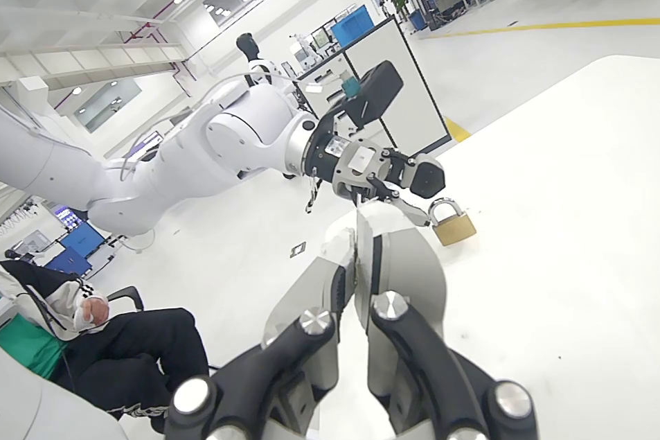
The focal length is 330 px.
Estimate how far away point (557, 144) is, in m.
0.437
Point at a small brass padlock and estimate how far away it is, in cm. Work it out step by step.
Position in the image: (454, 229)
Endpoints: (432, 228), (463, 212)
Size in the image = √((463 - 432)² + (228 - 212)²) = 35 px
True size ≈ 4.0 cm
Depth = focal length × true size / size in the image = 330 × 4.0 / 35 = 37.7 cm
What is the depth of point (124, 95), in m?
5.106
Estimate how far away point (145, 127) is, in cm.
522.9
